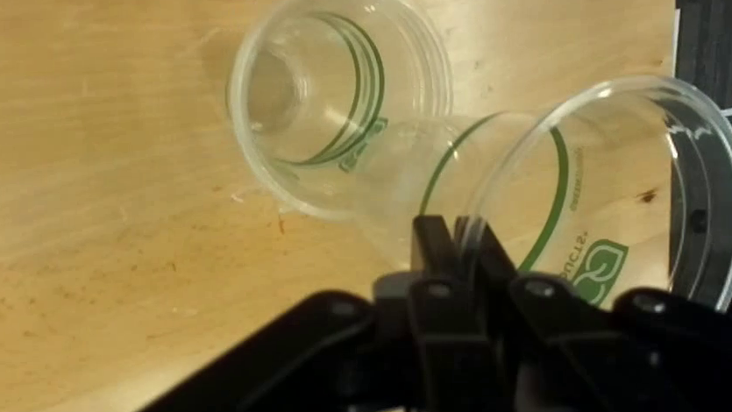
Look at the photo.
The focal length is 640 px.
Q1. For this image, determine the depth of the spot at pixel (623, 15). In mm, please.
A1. 467mm

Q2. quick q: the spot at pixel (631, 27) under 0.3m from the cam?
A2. no

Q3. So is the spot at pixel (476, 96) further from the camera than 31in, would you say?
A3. no

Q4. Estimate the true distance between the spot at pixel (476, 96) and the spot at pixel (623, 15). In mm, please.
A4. 136mm

